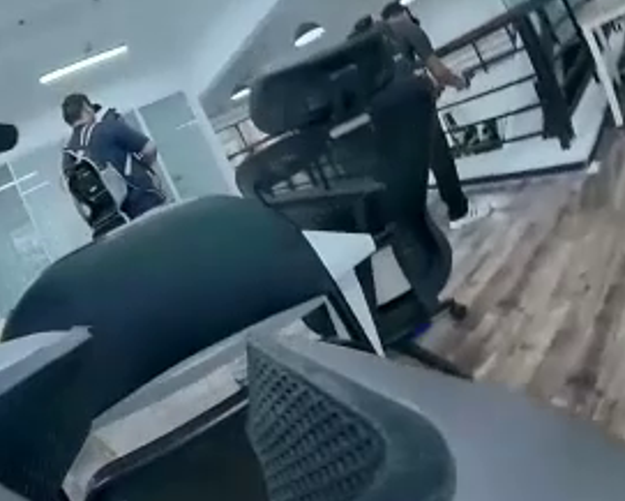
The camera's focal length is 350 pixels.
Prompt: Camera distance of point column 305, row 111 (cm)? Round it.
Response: 70 cm

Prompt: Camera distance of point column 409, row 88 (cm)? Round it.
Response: 76 cm

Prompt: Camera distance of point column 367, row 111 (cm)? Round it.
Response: 75 cm

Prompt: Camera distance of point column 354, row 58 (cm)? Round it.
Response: 67 cm

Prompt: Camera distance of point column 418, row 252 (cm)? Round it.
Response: 106 cm

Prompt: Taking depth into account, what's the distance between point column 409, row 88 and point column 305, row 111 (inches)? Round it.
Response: 10 in

